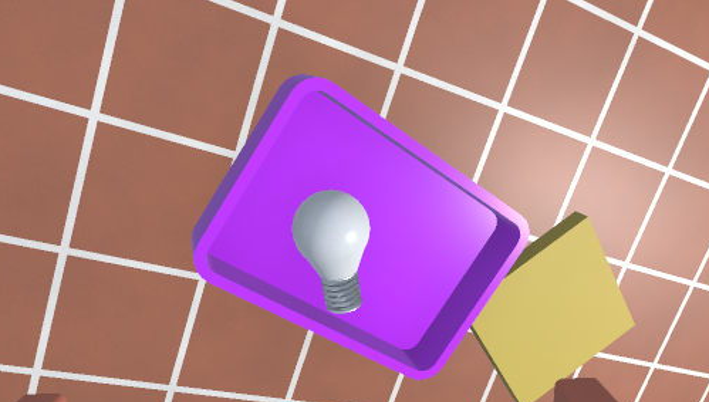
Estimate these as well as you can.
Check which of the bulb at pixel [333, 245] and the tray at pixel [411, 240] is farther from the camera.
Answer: Looks like the tray.
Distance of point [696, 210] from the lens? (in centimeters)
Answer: Maybe 27 centimeters.
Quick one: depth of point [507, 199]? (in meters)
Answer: The depth is 0.24 meters.
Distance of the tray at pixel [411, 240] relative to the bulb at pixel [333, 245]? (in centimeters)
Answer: About 5 centimeters, straight-line.
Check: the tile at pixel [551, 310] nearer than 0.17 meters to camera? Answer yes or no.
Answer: no
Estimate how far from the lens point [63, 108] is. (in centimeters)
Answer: Estimated at 18 centimeters.
